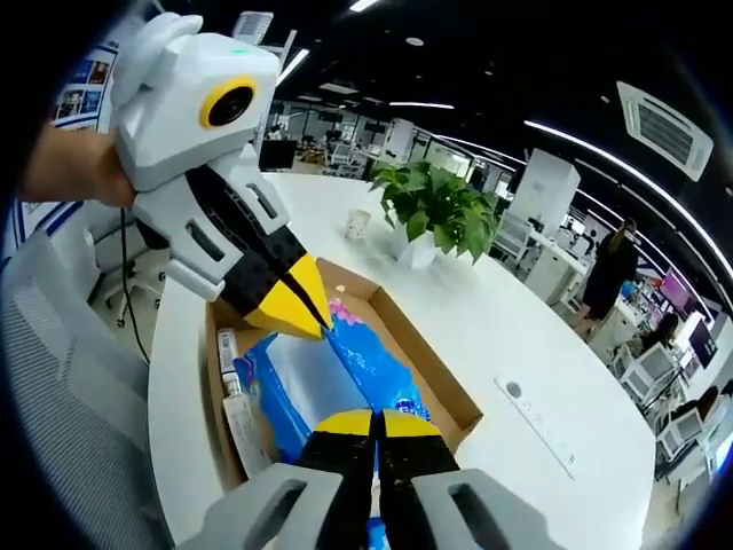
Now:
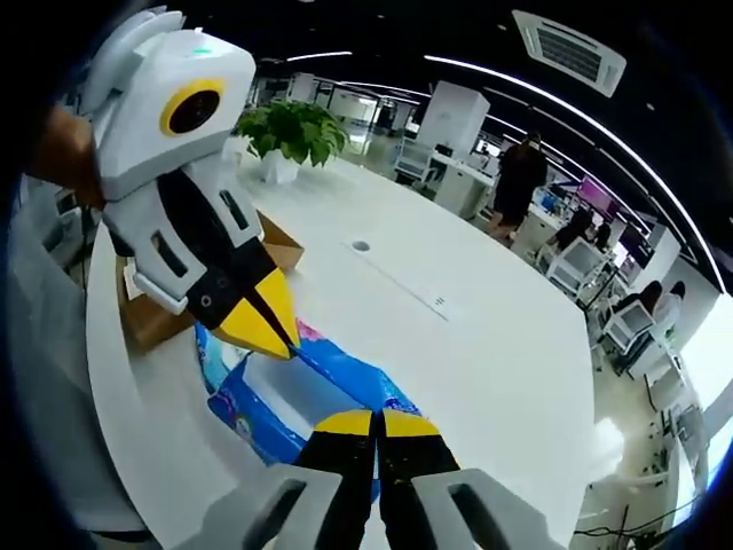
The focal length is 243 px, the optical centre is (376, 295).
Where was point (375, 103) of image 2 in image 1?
[468, 162]
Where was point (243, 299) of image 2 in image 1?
moved
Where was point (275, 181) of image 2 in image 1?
[410, 264]
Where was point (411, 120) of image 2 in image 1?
[505, 187]
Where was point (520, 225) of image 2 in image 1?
[603, 319]
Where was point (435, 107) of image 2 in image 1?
[530, 176]
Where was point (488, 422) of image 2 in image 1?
out of view
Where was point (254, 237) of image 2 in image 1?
moved
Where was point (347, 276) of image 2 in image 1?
[506, 435]
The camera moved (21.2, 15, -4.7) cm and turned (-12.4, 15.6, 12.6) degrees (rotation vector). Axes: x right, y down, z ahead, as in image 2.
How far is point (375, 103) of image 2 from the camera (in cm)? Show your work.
Match in image 1: (468, 162)
Lens distortion: too large to triangulate
Depth by eye ≈ 487.6 cm
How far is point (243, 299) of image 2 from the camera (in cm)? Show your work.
Match in image 1: it moved, so can't triangulate
Depth by eye ≈ 10.7 cm
